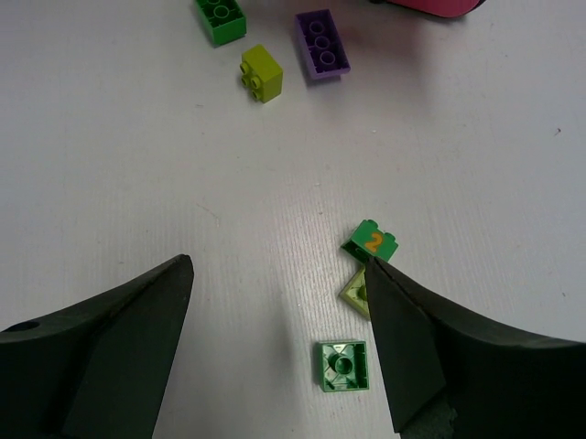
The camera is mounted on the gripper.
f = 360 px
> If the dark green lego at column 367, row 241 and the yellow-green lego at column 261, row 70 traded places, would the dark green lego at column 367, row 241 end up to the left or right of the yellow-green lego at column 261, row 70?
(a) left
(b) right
a
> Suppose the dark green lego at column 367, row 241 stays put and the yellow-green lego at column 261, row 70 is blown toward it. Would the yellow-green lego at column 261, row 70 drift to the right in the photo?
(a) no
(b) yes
b
